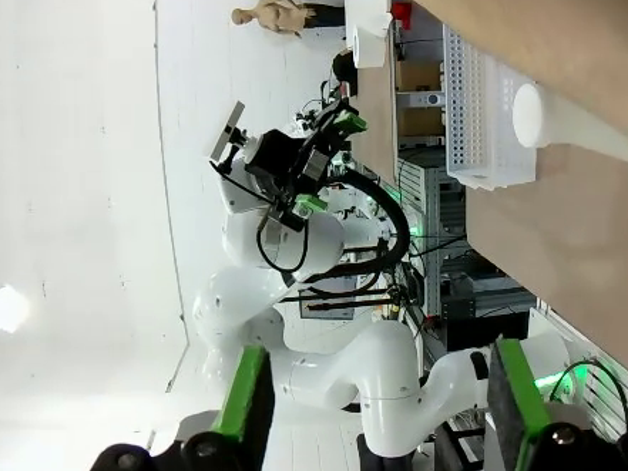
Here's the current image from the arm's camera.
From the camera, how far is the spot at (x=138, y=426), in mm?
3716mm
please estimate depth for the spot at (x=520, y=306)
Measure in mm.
2085mm
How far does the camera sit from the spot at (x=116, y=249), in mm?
4625mm
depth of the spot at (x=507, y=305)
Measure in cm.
207.3cm
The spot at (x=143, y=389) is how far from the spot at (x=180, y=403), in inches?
17.2in
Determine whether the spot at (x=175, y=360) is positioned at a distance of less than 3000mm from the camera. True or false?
false
